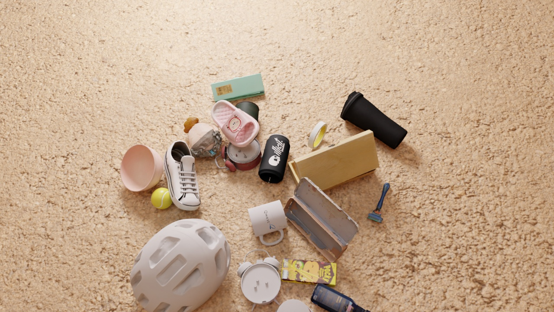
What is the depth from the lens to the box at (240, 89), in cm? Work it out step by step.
Edge pixels: (212, 93), (263, 83)
Actual size parallel to the image plane ≈ 18.4 cm
Apparent size = √((263 − 212)² + (93 − 83)²) = 52 px
Focal length ≈ 400 px
Depth = focal length × actual size / apparent size = 400 × 18.4 / 52 = 141.5 cm
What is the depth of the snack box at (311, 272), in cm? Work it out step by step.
Edge pixels: (280, 268), (336, 274)
Actual size parallel to the image plane ≈ 15.5 cm
Apparent size = √((336 − 280)² + (274 − 268)²) = 56 px
Depth = focal length × actual size / apparent size = 400 × 15.5 / 56 = 110.7 cm
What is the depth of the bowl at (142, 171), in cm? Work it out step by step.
Edge pixels: (142, 144), (142, 191)
Actual size parallel to the image plane ≈ 14.7 cm
Apparent size = 191 − 144 = 47 px
Depth = focal length × actual size / apparent size = 400 × 14.7 / 47 = 125.1 cm
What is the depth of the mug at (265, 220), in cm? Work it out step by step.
Edge pixels: (263, 204), (275, 244)
Actual size parallel to the image plane ≈ 12.2 cm
Apparent size = √((275 − 263)² + (244 − 204)²) = 42 px
Depth = focal length × actual size / apparent size = 400 × 12.2 / 42 = 116.2 cm
